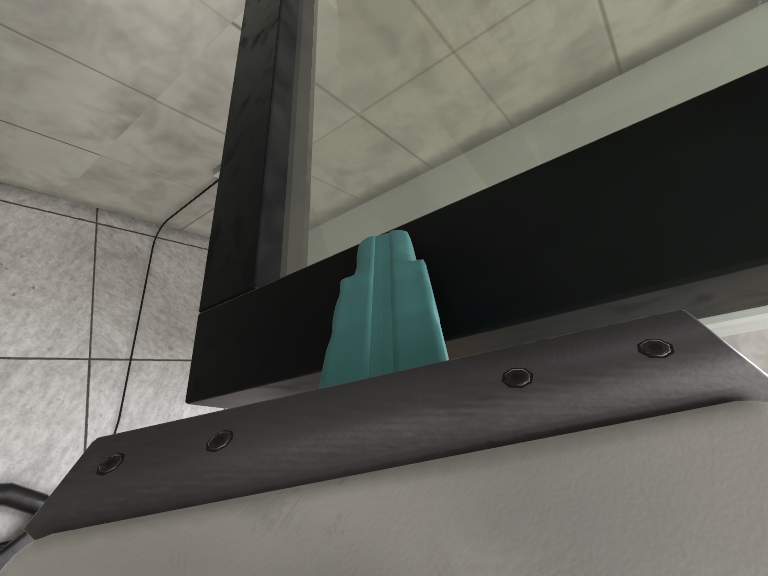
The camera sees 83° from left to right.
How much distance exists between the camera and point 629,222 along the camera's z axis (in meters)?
0.141

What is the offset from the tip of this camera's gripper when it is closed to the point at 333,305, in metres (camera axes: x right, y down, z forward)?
(-0.028, 0.021, 0.031)

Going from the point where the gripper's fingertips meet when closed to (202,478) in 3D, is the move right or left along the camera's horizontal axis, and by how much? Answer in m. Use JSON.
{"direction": "left", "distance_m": 0.030}

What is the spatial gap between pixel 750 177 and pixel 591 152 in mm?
48

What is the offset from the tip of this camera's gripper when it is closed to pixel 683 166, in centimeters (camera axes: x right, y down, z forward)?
(9.3, -2.6, -4.9)

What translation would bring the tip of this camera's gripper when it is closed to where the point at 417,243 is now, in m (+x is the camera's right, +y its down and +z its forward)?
(0.013, -0.008, 0.010)

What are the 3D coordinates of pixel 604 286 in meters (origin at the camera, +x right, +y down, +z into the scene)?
(0.072, 0.000, 0.140)

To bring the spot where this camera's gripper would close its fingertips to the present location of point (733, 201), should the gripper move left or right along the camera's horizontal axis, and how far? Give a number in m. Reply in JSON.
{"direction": "right", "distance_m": 0.099}

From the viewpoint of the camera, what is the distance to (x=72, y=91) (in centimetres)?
90.5

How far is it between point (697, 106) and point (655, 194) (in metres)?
0.032

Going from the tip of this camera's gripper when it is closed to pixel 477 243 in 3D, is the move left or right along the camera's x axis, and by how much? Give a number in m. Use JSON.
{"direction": "right", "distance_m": 0.036}

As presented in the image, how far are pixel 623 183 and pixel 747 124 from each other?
0.035 m

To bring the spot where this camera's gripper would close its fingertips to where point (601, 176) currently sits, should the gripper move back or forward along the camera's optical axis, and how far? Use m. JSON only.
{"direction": "back", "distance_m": 0.033}

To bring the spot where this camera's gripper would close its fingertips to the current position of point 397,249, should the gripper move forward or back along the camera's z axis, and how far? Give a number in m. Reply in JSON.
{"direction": "back", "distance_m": 0.026}

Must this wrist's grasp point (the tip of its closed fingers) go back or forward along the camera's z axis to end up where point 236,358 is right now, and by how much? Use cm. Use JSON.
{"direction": "forward", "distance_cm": 6.9}

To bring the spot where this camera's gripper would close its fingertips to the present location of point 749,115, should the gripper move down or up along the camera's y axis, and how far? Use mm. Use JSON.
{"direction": "up", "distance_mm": 40}

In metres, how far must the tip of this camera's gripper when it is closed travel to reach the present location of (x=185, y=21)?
0.854

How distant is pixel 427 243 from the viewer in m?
0.192

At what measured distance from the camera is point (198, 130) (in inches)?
42.22

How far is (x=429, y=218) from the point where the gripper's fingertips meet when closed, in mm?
28
